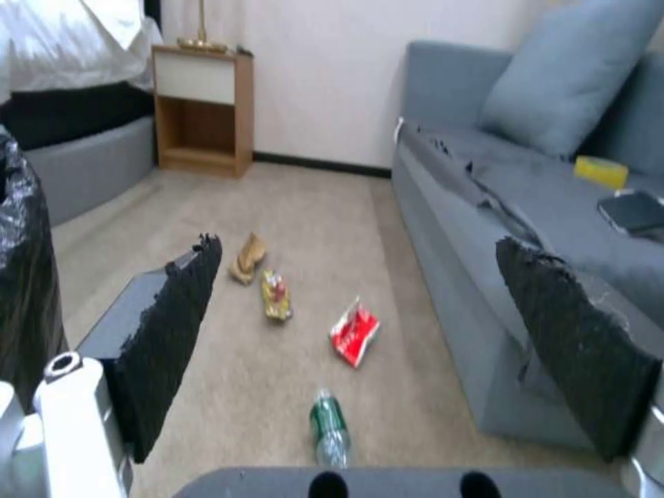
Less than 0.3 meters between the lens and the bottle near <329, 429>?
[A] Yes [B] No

B

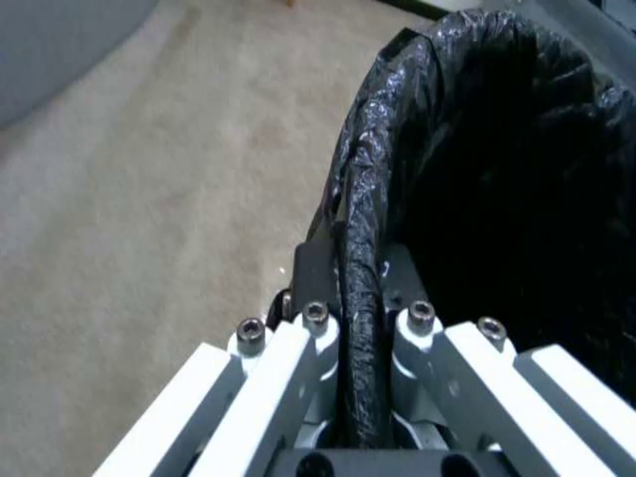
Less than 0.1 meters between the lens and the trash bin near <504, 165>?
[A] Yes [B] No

B

